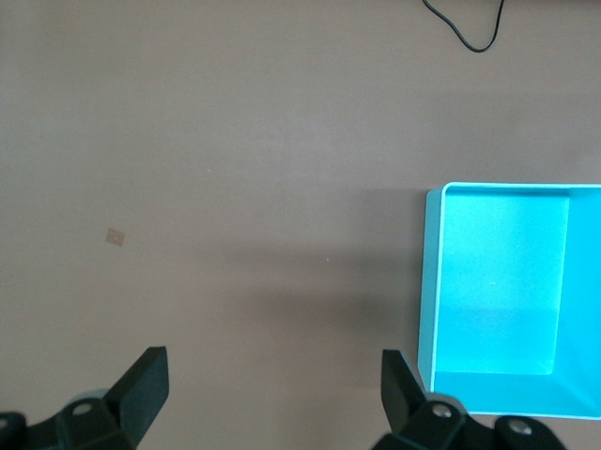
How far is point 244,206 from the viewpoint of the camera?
0.59 meters

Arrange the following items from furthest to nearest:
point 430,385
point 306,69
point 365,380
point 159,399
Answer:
point 365,380 → point 306,69 → point 430,385 → point 159,399

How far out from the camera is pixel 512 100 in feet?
1.81

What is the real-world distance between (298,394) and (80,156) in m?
0.54

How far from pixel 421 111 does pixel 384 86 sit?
0.223 feet

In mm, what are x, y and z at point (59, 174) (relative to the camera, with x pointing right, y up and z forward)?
(-403, 86, 596)

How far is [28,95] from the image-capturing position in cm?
58.5

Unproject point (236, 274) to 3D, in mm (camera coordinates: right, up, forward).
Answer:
(-110, -79, 599)

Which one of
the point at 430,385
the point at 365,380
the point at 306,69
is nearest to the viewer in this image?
the point at 430,385

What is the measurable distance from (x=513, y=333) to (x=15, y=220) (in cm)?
84.9

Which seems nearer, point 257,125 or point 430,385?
point 430,385

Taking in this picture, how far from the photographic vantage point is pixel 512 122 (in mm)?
554

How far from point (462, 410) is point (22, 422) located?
13.4 centimetres

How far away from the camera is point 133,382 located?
0.395 ft

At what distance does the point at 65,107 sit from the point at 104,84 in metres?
0.08

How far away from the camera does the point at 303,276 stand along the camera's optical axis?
23.38 inches

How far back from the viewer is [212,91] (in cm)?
57.0

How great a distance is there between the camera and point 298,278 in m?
0.59

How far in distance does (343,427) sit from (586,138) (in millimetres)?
608

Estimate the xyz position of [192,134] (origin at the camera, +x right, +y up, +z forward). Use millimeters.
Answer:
(-175, 147, 579)

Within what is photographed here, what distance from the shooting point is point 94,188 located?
59.6cm

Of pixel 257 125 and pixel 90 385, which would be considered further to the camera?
pixel 90 385

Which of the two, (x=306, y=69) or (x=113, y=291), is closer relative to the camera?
(x=306, y=69)
